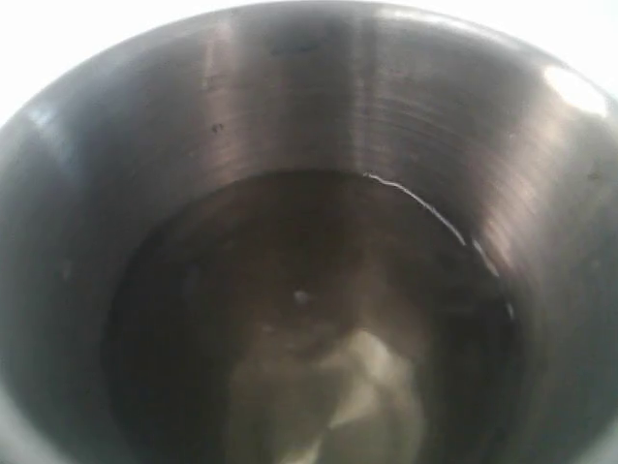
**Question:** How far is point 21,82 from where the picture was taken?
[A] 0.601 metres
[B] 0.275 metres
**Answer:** B

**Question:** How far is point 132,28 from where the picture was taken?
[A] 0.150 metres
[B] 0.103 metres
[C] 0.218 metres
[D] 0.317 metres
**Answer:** D

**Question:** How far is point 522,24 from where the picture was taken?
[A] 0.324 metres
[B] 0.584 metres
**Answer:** A

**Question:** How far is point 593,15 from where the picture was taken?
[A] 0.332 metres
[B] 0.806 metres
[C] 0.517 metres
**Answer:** A

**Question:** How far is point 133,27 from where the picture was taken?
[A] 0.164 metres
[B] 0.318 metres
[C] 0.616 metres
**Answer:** B

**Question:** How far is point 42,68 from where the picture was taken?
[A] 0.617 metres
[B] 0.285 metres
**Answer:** B

